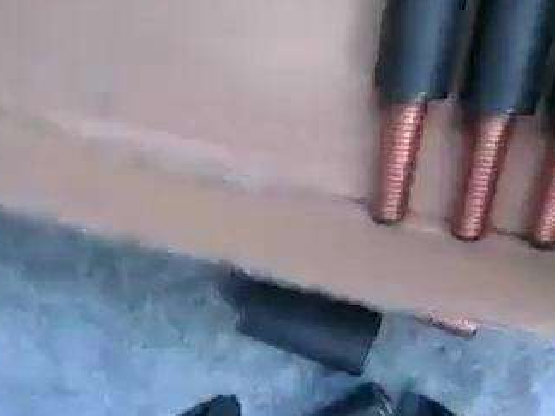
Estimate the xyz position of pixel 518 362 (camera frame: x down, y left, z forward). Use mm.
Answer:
(41, -65, 201)

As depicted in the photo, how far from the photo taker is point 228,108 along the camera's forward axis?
0.656 ft

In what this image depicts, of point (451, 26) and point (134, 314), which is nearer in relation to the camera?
point (451, 26)

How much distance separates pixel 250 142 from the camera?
0.201m

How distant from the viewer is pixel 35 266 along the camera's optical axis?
217 mm

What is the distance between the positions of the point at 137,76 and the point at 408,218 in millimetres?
77

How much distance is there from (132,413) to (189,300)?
38mm

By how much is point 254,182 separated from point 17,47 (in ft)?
0.221

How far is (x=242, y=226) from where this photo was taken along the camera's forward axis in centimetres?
17.2

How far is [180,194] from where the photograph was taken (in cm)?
18.4

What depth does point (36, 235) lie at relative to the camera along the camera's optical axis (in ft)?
0.708

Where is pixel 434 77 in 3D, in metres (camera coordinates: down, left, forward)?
(-0.030, -0.036, 0.179)

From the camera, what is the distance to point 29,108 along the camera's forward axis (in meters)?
0.207

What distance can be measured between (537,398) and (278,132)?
99mm

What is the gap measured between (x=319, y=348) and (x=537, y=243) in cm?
6.1

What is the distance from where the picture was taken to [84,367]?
220 mm

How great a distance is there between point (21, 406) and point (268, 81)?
0.383 feet

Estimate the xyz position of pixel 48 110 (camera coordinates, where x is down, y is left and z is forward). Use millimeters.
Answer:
(-24, 58, 207)

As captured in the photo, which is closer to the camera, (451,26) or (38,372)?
(451,26)

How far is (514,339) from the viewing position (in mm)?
200
